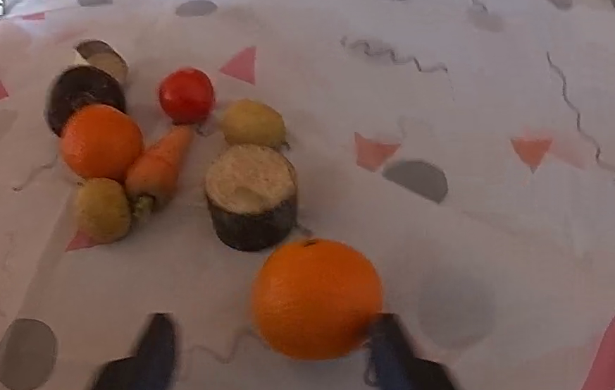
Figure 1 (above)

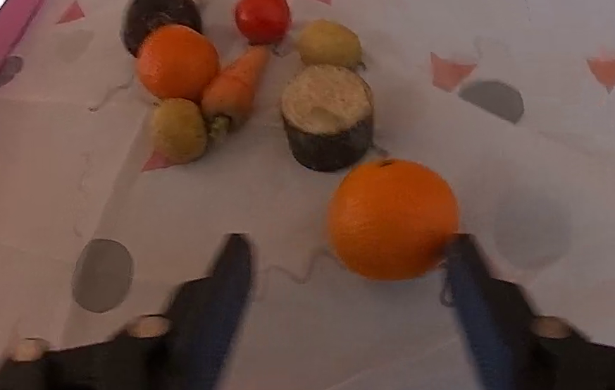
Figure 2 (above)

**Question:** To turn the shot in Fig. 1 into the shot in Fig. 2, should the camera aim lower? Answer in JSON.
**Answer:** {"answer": "yes"}

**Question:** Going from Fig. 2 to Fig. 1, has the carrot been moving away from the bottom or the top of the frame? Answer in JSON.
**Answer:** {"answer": "the top"}

